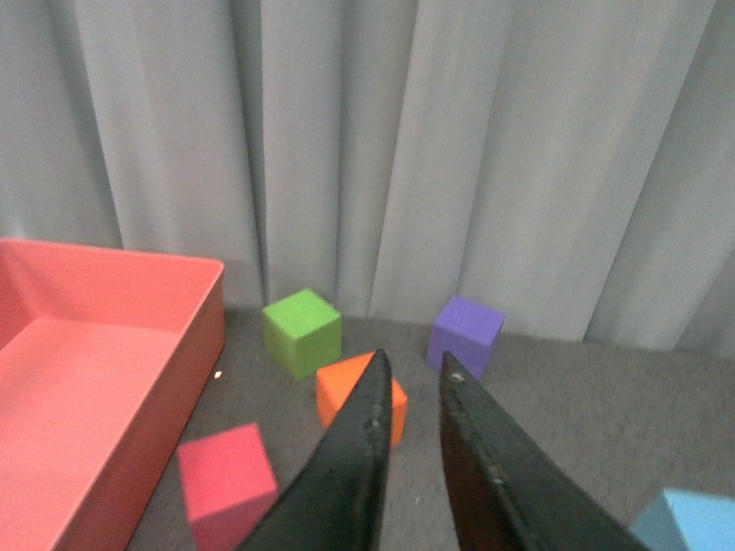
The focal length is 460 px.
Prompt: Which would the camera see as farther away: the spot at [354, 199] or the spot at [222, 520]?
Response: The spot at [354, 199].

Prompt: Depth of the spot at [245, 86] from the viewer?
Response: 46.2 cm.

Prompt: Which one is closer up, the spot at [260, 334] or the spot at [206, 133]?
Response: The spot at [206, 133].

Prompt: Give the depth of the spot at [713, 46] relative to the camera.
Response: 40.2 cm.

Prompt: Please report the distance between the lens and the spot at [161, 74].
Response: 43.6 cm.

